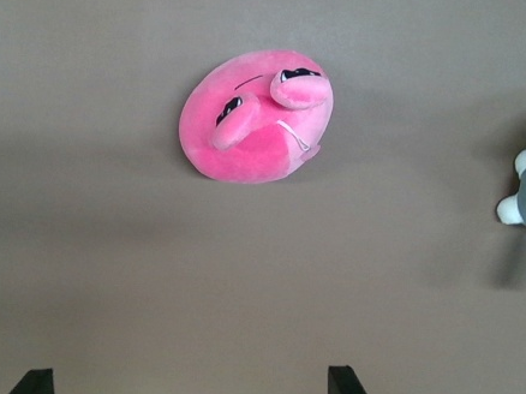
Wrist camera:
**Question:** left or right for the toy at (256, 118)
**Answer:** Right

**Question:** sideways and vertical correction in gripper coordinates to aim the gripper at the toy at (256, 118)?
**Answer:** Right by 0.052 m, up by 0.114 m

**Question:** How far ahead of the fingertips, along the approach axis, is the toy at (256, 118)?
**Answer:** ~0.369 m

